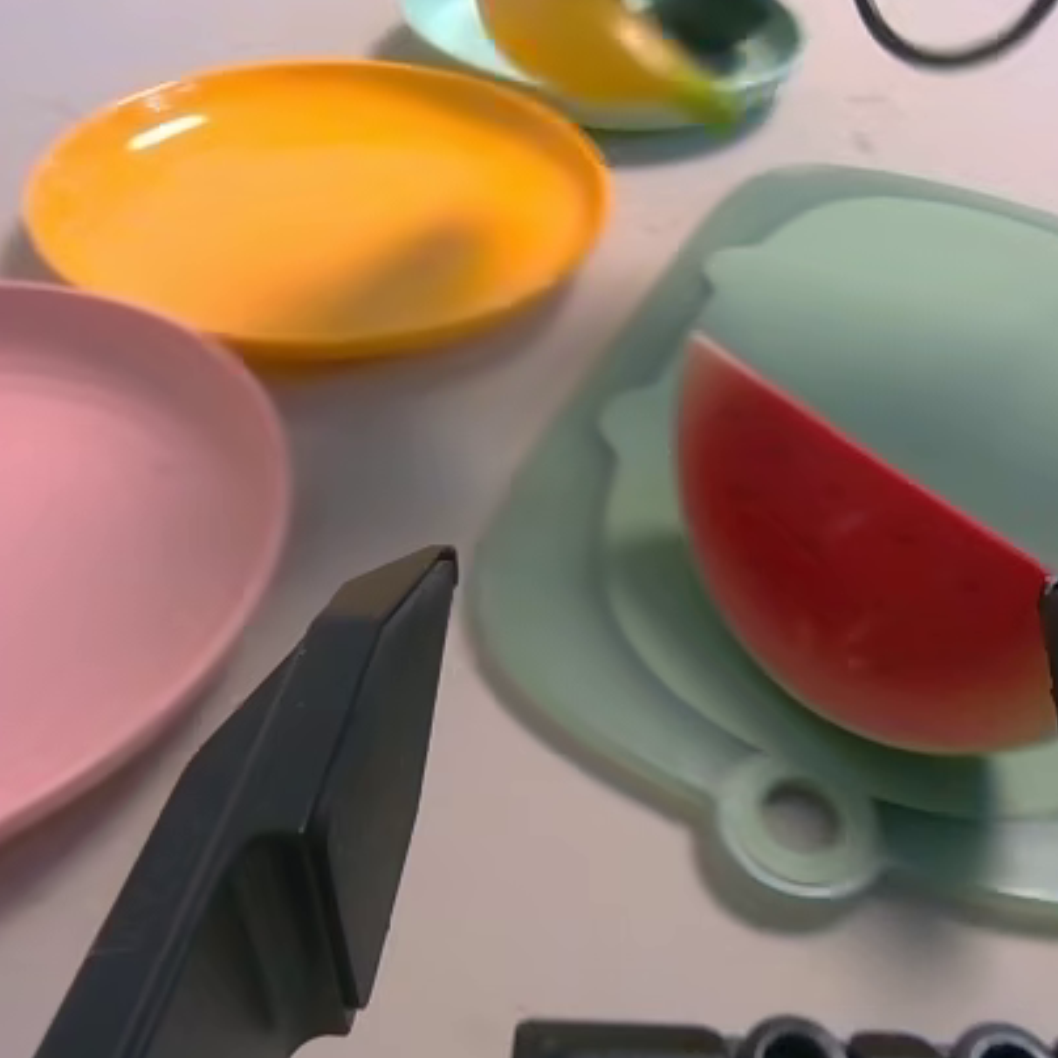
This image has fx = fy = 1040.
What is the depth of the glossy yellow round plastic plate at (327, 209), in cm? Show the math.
True size ≈ 20.0 cm
Edges: (24, 209), (606, 209)
Size in pixels = 606 - 24 = 582 px
Distance = focal length * true size / size in pixels = 1040 * 20.0 / 582 = 35.7 cm
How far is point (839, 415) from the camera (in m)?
0.344
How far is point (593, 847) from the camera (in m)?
0.239
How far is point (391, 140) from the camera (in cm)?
43.2
